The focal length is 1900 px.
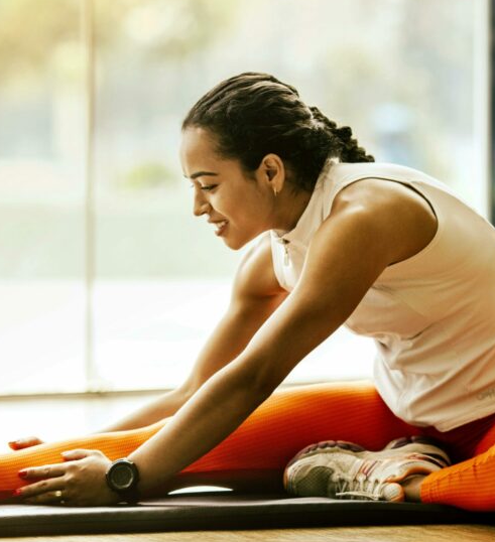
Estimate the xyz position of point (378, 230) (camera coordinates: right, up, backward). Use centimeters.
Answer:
(21, 7, -306)

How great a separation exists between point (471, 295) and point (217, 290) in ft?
14.1

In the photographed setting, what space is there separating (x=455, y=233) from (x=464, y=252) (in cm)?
4

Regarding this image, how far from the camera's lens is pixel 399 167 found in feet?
11.0

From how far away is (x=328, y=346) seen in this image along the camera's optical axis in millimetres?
7650

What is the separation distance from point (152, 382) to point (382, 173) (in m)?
3.96

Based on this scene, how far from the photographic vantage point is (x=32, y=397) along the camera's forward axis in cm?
676

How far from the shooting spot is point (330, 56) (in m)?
7.50

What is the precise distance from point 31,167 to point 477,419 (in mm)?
3876

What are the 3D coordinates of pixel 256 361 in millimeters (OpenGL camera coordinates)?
(15, -146, -3066)

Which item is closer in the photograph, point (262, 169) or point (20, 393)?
point (262, 169)

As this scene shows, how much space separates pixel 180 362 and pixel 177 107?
0.98 m

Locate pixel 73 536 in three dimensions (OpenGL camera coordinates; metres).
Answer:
(-0.28, -0.43, -3.08)

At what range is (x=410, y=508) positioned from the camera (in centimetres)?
321

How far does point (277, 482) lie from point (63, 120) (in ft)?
11.6

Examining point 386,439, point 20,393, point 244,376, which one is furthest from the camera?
point 20,393

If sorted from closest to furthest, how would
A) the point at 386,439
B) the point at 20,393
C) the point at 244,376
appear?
the point at 244,376, the point at 386,439, the point at 20,393

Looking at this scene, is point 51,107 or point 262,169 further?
point 51,107

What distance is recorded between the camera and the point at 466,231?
328cm

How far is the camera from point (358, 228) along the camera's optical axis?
10.0 ft

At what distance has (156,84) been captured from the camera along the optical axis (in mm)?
7161

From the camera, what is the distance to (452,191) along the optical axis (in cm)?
335
